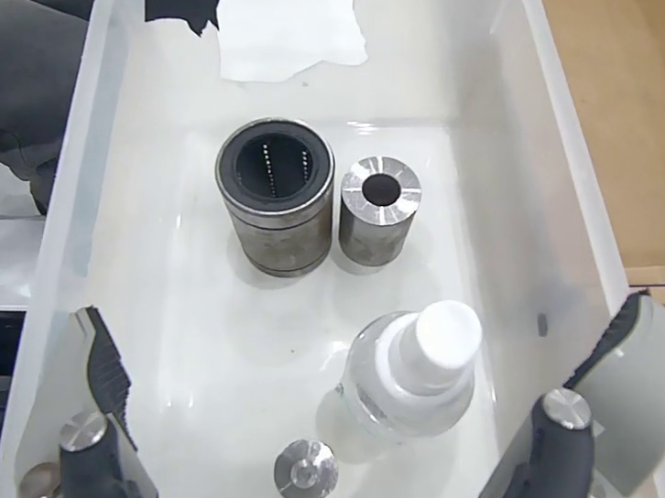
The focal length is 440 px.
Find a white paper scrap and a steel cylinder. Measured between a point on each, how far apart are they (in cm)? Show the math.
White paper scrap: at (290, 34), depth ≈ 22.3 cm
Steel cylinder: at (378, 211), depth ≈ 20.4 cm
Offset across the image ≈ 10.4 cm
Depth offset = 22.3 - 20.4 = 1.9 cm
Straight-line distance = sqrt(offset across the image^2 + depth offset^2) = sqrt(10.4^2 + 1.9^2) = 10.6 cm
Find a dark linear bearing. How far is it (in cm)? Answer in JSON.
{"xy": [275, 207], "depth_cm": 18.2}
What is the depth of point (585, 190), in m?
0.157
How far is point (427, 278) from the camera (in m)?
0.249
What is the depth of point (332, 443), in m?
0.217
